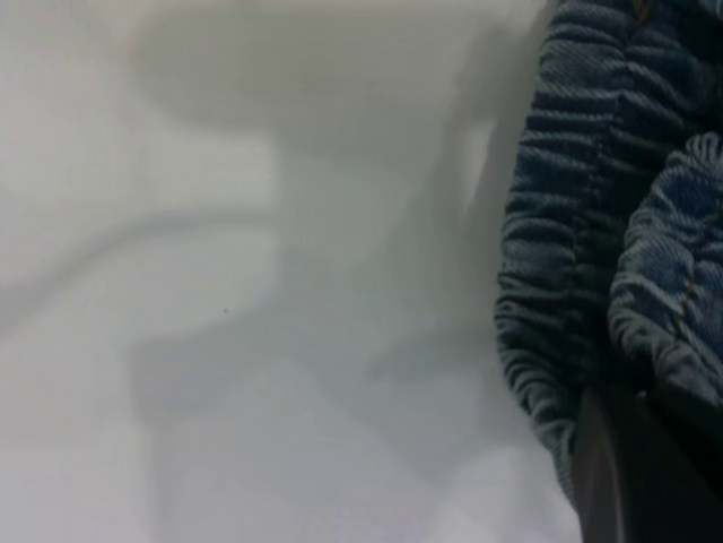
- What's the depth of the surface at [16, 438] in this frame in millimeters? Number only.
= 258
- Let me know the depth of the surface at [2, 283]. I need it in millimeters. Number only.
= 254
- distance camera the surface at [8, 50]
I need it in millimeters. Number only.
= 249
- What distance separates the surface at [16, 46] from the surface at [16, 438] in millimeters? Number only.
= 142
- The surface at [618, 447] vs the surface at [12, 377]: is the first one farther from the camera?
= no
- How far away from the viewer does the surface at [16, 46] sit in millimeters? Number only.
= 250
